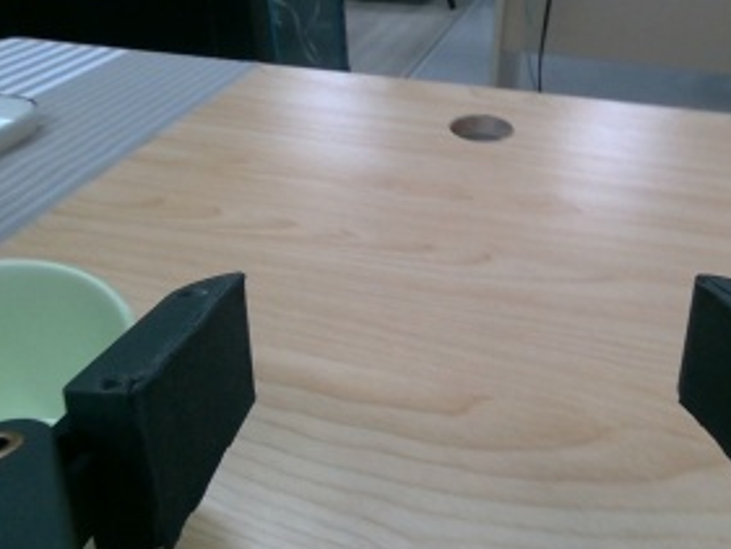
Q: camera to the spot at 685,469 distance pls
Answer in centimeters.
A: 20.3cm
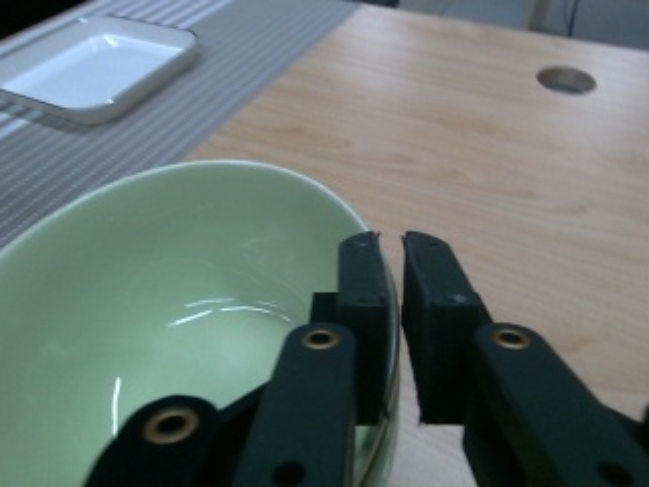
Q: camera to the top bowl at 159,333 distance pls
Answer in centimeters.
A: 15.9cm
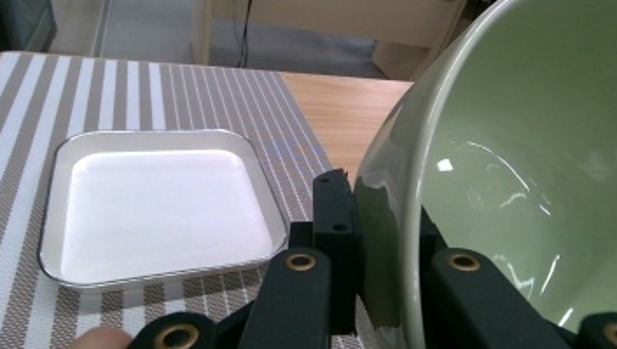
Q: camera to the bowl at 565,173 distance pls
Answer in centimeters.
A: 16.2cm
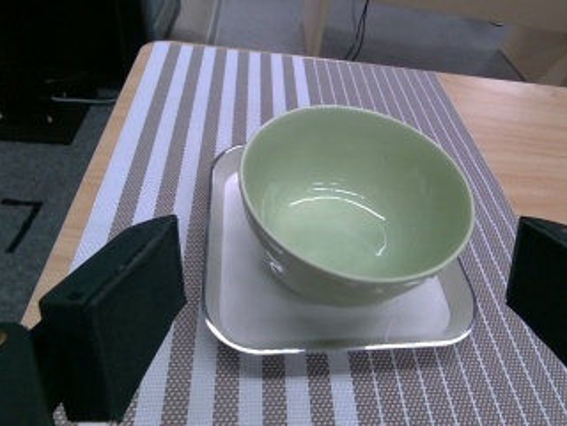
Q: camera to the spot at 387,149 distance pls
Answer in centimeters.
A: 23.2cm
